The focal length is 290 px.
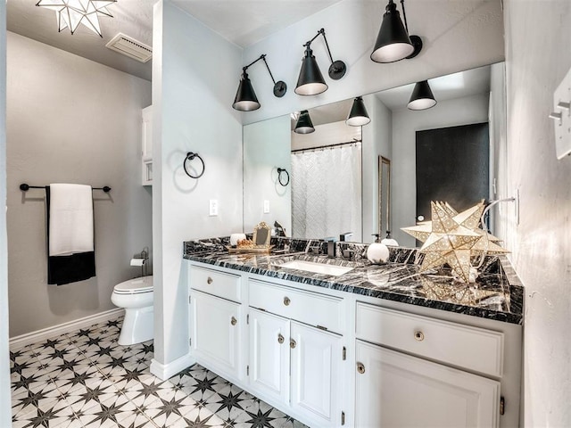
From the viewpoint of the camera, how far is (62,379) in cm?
202

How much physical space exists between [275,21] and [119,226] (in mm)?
2464

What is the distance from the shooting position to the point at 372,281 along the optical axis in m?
1.36

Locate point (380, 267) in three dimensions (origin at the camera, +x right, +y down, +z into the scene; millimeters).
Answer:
(537, 305, 1654)

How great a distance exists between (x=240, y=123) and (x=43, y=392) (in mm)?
2376

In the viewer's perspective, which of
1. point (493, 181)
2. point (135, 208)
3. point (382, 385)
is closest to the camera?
point (382, 385)

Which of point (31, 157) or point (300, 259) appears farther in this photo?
point (31, 157)

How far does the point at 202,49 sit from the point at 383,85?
141 cm

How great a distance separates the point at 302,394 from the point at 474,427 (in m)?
0.76

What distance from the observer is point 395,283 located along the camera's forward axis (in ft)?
4.31

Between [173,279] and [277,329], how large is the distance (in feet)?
3.03

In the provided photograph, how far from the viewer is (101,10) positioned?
6.62 ft

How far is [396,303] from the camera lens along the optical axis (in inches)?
46.3

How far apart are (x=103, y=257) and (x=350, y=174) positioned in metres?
2.59

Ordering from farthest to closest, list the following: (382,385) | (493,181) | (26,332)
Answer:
(26,332)
(493,181)
(382,385)

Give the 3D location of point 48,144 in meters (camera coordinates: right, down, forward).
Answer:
(-2.11, -0.62, 2.61)

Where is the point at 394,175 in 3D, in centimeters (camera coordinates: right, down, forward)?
(67, -24, 180)

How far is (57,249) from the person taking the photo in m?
2.57

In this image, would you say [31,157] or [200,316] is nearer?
[200,316]

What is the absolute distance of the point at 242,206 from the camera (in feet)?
8.59

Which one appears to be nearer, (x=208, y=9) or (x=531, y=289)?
(x=531, y=289)

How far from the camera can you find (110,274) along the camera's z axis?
3.04 metres

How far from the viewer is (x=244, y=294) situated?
172 cm
